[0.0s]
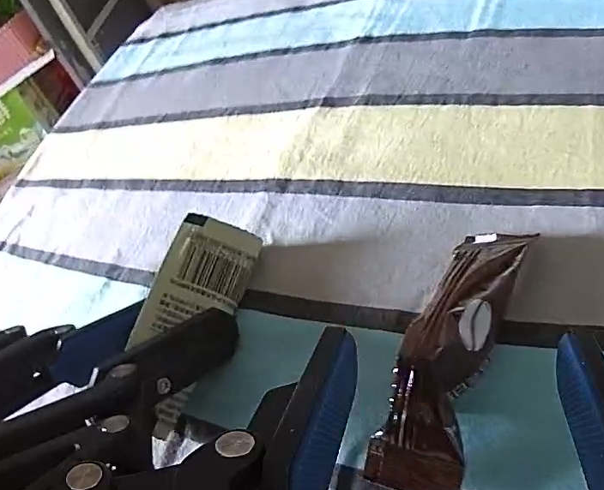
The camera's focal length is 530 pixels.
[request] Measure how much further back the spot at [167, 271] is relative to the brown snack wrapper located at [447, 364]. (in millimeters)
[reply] 54 millimetres
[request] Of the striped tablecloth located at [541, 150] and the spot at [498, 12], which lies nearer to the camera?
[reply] The striped tablecloth located at [541, 150]
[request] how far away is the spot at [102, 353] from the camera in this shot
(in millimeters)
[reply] 178 millimetres
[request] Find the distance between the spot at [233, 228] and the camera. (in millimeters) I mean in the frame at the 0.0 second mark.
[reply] 191 millimetres
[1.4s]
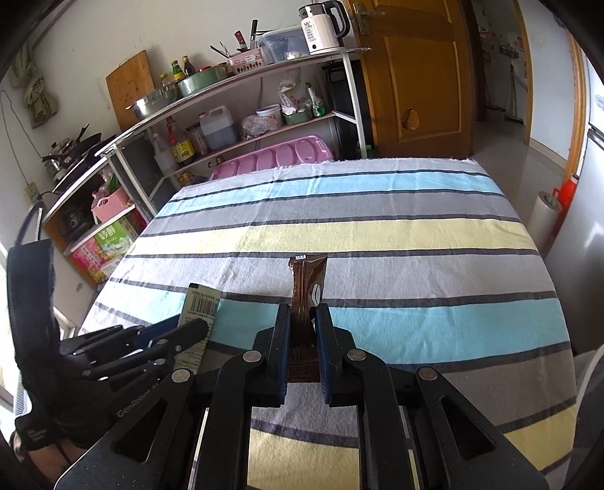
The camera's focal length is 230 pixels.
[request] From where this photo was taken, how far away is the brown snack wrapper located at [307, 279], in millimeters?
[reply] 134 millimetres
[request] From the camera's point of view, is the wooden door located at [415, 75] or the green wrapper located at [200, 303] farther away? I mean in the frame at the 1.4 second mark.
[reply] The wooden door
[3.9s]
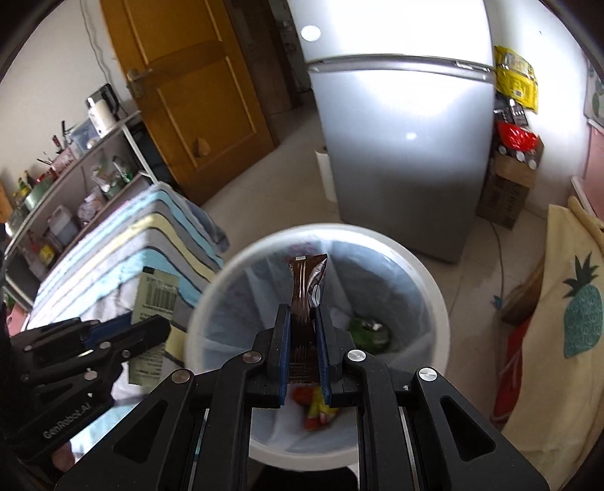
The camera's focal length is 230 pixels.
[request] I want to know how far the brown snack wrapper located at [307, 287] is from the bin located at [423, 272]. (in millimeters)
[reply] 122 millimetres
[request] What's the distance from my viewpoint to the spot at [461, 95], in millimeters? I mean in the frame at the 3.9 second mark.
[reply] 298 millimetres
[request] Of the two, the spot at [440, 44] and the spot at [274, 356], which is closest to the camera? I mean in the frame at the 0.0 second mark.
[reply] The spot at [274, 356]
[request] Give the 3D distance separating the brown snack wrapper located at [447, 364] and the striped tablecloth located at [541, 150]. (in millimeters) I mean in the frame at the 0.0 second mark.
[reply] 95 millimetres
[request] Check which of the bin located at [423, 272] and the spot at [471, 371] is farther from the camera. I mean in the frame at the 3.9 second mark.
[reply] The spot at [471, 371]
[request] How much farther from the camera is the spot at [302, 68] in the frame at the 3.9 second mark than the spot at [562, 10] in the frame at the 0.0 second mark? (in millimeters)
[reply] 2191 millimetres
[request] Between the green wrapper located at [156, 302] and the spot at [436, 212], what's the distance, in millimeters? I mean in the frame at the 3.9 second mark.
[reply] 660 millimetres
